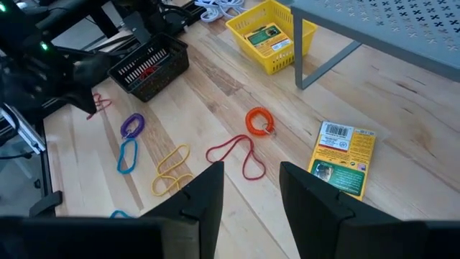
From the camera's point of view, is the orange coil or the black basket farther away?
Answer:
the black basket
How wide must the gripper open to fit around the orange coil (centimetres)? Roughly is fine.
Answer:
about 5 centimetres
